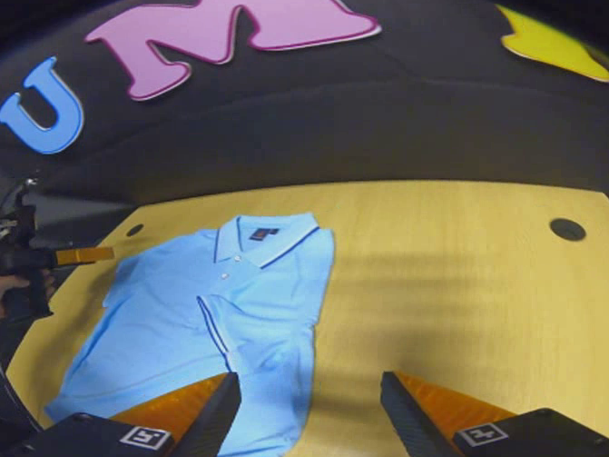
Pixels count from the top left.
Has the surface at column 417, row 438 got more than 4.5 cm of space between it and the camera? Yes
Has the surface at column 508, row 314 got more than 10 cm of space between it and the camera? Yes
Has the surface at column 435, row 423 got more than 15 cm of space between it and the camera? No
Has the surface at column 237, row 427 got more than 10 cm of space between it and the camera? Yes
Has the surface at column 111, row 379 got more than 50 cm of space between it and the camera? No
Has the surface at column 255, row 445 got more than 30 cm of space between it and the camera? No
